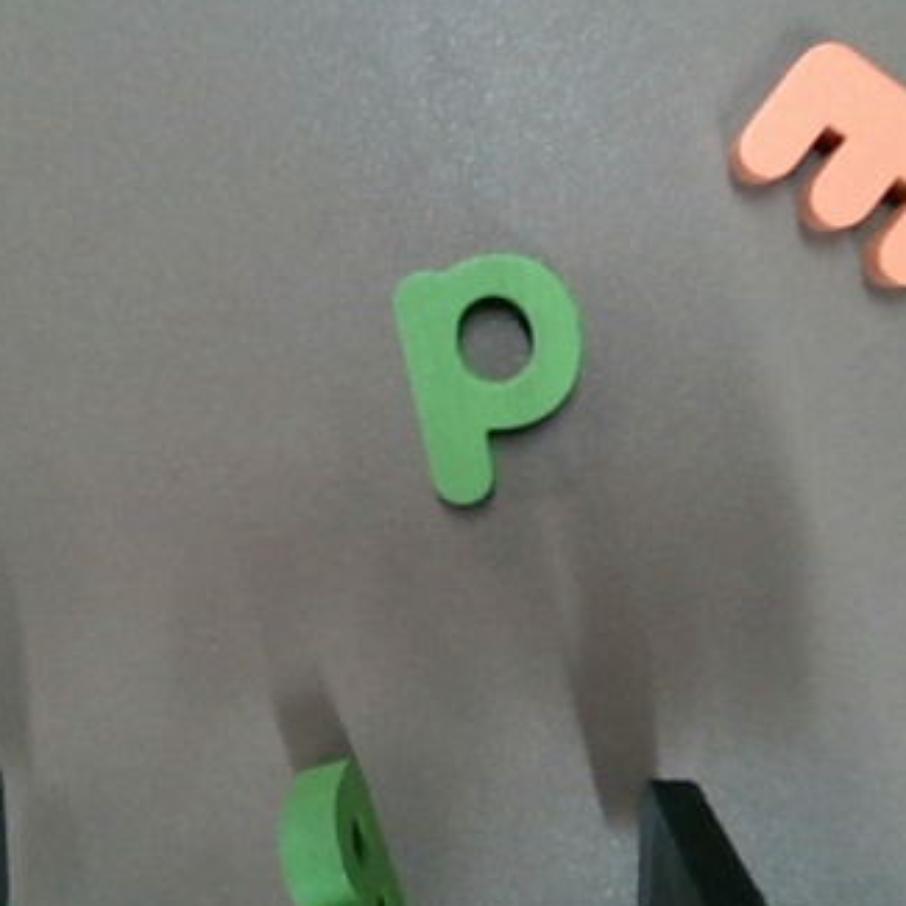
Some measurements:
> Before grasping the orange letter near (890, 146), what lateral and vertical alignment move is needed? Measure in inches.
Right: 3.0 inches / up: 3.9 inches
> sideways move needed to align with the green letter near (461, 408)? Measure in inches.
Right: 0.8 inches
